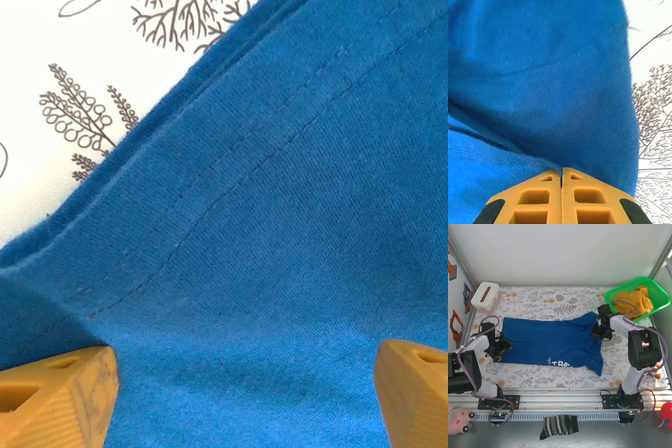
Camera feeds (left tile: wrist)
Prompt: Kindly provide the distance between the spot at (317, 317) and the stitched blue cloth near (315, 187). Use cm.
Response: Approximately 3.6cm.

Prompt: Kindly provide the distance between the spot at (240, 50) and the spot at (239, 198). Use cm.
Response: Approximately 2.8cm.

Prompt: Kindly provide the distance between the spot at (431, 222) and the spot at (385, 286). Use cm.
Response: Approximately 2.0cm.

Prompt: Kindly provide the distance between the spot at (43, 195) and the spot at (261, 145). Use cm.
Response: Approximately 4.5cm.

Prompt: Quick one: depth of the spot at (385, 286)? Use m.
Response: The depth is 0.095m.

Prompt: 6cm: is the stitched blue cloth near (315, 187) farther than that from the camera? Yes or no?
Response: yes

